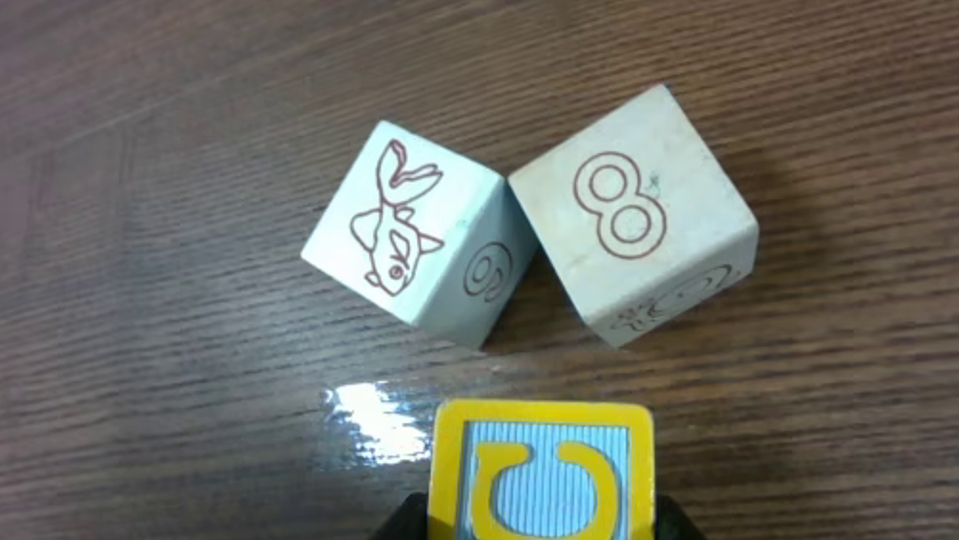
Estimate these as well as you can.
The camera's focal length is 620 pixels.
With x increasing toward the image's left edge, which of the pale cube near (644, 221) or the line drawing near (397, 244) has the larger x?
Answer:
The line drawing.
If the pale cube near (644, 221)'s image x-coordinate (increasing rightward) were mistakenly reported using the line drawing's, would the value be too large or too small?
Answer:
Too small.
